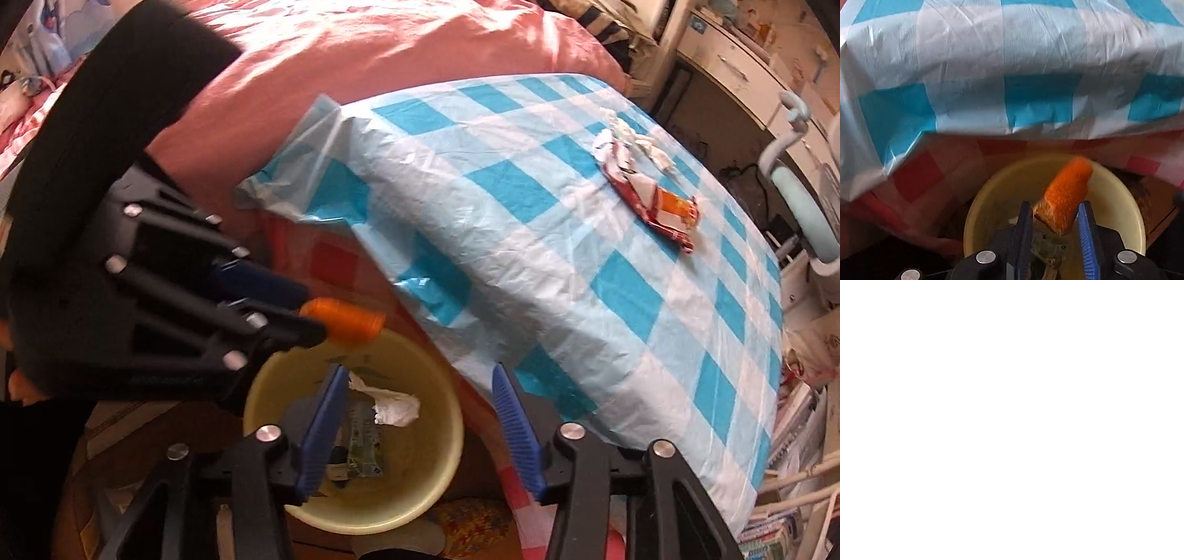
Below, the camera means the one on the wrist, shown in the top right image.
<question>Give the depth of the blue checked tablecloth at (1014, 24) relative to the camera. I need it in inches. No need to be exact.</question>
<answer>6 inches</answer>
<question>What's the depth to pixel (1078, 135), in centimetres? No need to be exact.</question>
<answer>22 centimetres</answer>
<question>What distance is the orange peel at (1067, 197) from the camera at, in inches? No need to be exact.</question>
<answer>5 inches</answer>
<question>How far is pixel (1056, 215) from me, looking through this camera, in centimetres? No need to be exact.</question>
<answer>12 centimetres</answer>
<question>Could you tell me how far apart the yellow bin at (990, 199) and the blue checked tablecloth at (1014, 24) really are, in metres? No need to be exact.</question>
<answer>0.20 metres</answer>
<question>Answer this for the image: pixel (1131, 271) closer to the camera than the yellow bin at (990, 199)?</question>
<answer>yes</answer>
